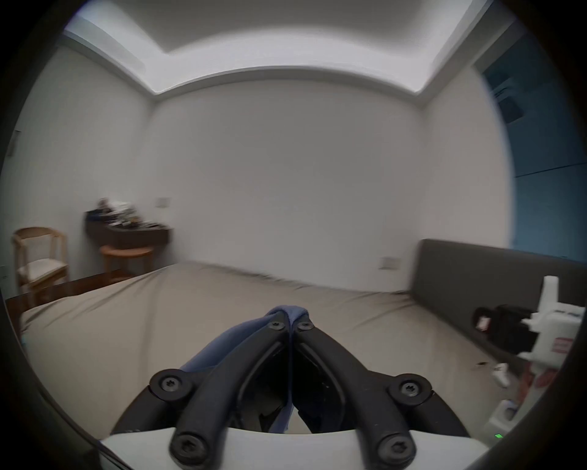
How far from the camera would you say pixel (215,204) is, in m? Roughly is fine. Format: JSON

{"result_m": 1.37}

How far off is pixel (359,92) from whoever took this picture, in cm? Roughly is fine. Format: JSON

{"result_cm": 121}

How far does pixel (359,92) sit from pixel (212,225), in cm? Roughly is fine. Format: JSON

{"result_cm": 185}

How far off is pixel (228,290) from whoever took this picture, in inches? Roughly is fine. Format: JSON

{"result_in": 39}

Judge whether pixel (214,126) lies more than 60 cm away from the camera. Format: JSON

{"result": true}

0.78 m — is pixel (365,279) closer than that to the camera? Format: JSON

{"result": false}

